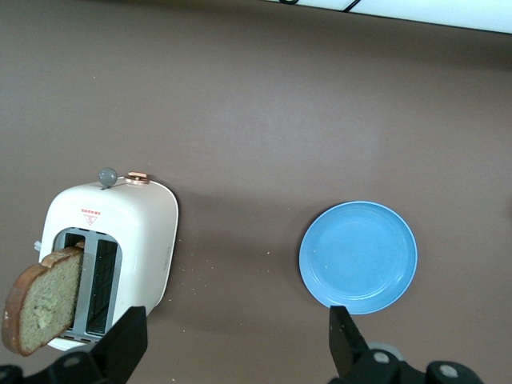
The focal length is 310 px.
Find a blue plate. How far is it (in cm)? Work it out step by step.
Pixel: (358, 256)
Edges: (302, 241), (414, 272)
Size in pixels = √((414 - 302)² + (272 - 241)²) = 116 px
Real size ≈ 19.9 cm
Depth = focal length × real size / size in pixels = 310 × 19.9 / 116 = 53.2 cm
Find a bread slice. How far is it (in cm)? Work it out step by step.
Pixel: (42, 299)
Edges: (33, 352), (48, 255)
Size in pixels = √((48 - 33)² + (352 - 255)²) = 98 px
Real size ≈ 10.6 cm
Depth = focal length × real size / size in pixels = 310 × 10.6 / 98 = 33.5 cm
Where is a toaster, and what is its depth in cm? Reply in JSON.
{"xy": [123, 216], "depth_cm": 37.7}
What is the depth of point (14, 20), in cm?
50.8
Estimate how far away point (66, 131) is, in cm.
52.7
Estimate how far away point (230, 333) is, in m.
0.56
